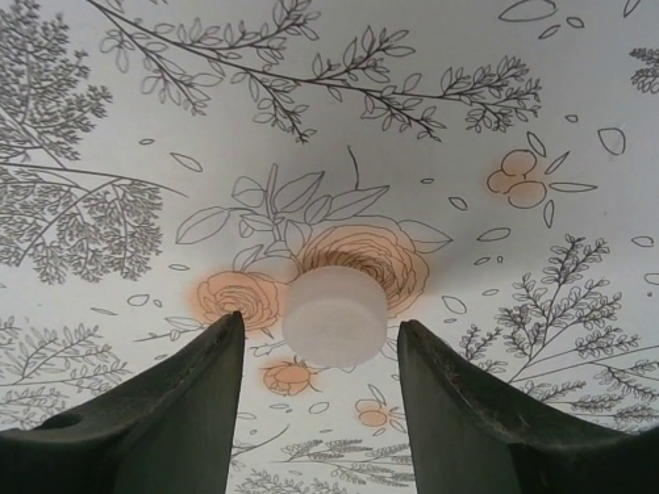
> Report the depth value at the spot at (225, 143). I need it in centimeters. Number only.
13.3
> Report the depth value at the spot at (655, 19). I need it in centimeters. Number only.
10.8
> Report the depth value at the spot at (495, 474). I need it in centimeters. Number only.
6.3
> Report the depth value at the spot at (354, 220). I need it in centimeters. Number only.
14.4
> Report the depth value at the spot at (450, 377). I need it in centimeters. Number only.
9.7
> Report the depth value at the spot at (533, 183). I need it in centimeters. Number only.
13.3
